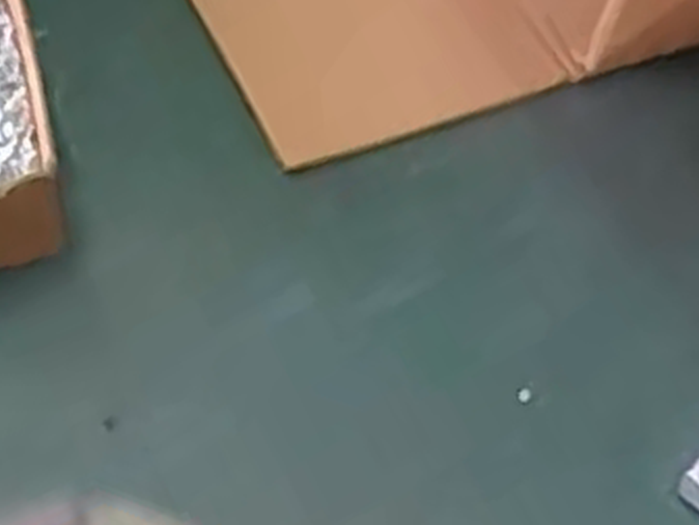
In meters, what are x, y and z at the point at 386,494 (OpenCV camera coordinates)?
(0.011, 0.075, 0.412)

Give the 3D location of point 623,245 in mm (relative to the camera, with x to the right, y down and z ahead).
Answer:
(100, -7, 471)

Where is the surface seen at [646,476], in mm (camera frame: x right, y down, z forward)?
(96, 69, 425)

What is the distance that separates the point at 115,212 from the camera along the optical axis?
0.46 metres

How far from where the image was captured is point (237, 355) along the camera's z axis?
16.76 inches

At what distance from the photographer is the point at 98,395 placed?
40.9 centimetres

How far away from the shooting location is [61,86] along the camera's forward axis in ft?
1.61

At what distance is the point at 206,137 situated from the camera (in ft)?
1.58

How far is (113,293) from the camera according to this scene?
43.2 cm

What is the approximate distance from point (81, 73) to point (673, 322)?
24.8 cm

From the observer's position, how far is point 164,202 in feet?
1.51

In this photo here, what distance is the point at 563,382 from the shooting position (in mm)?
440

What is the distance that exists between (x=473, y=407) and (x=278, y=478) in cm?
7.1

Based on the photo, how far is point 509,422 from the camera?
1.410ft

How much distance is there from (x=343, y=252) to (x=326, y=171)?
1.53 inches

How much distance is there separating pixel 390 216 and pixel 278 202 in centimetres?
4.2

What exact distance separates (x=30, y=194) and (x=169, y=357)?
2.85 inches
